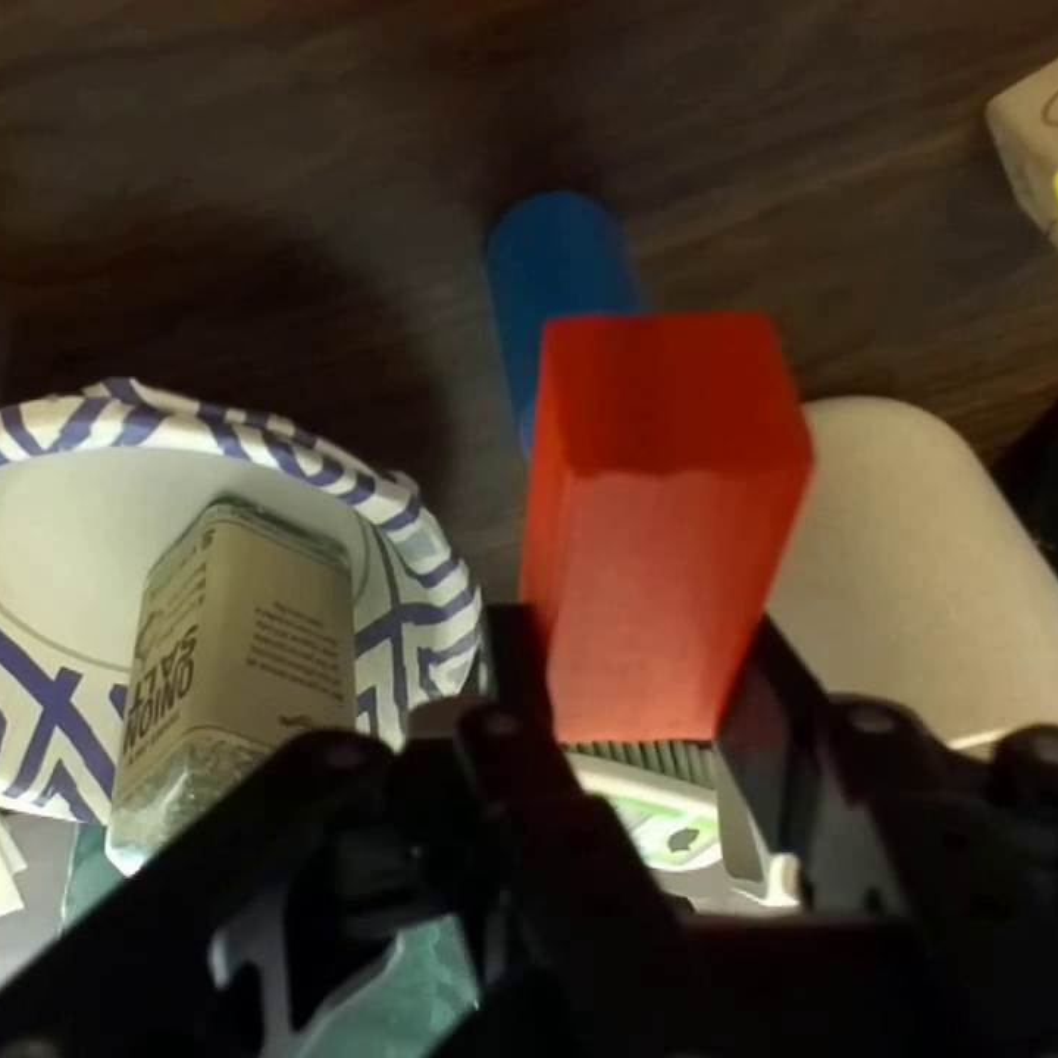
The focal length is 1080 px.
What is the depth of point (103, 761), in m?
0.30
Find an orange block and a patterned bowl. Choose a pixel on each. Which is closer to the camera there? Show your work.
Orange block: pixel (673, 457), depth ≈ 12.8 cm
Patterned bowl: pixel (13, 516), depth ≈ 26.4 cm
Comparison: 12.8 < 26.4
Answer: orange block
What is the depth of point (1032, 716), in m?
0.19
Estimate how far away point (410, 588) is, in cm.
26.2
